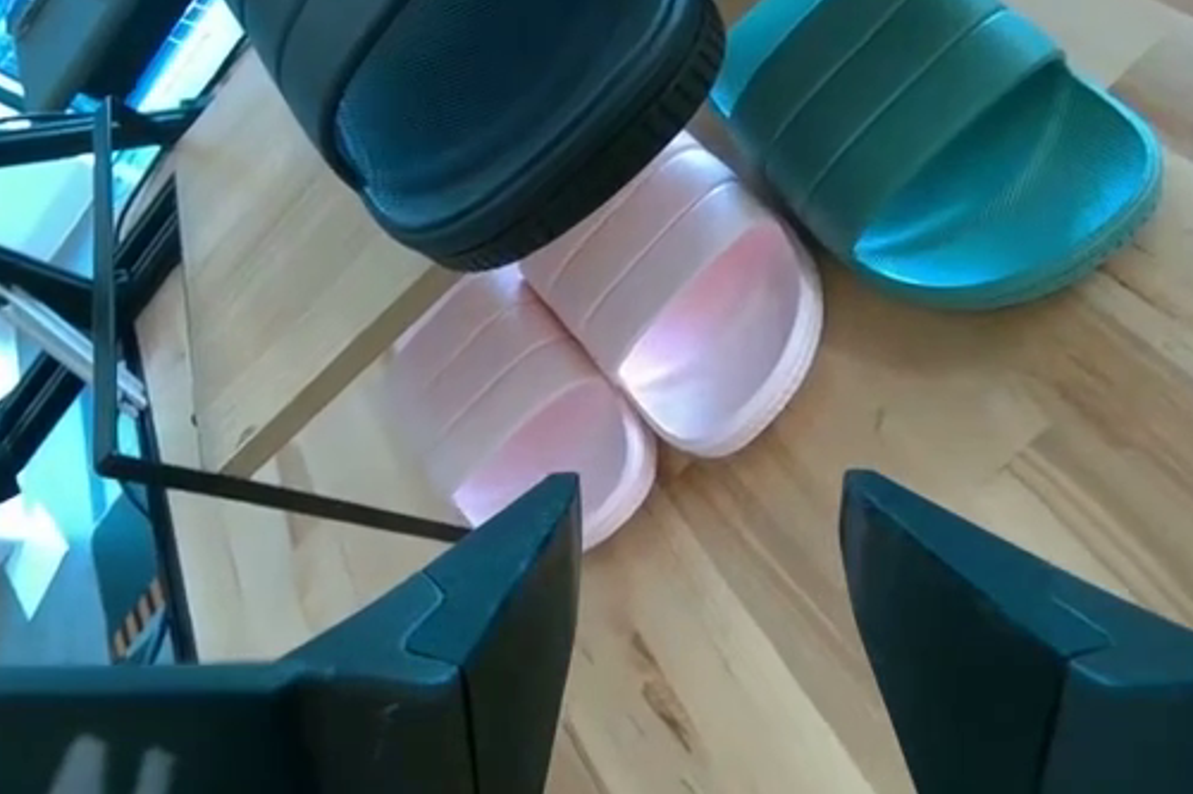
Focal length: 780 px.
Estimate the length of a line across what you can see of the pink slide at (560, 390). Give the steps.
Physical size ~ 18.5 cm
Edges: (429, 478), (790, 238)
Size in the image = sqrt((790 - 429)**2 + (478 - 238)**2) = 433 px
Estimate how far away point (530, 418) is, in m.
0.320
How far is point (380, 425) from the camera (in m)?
0.453
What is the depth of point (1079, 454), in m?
0.253
